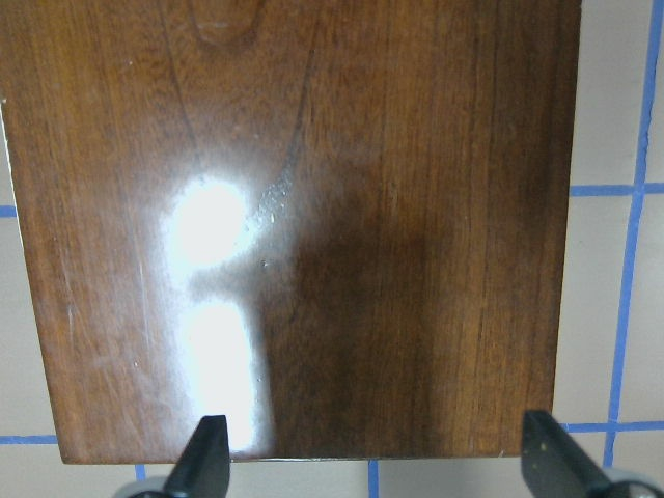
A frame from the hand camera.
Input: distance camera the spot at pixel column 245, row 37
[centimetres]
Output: Along the camera's viewing axis, the spot at pixel column 245, row 37 is 20.8 centimetres out.
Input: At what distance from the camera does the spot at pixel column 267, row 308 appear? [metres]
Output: In this image, the depth of the spot at pixel column 267, row 308 is roughly 0.236 metres.
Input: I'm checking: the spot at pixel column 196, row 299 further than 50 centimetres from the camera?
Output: No
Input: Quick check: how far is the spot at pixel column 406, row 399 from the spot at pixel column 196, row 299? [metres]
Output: The actual distance between the spot at pixel column 406, row 399 and the spot at pixel column 196, row 299 is close to 0.118 metres.
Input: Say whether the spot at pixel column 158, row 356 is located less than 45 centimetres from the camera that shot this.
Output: Yes
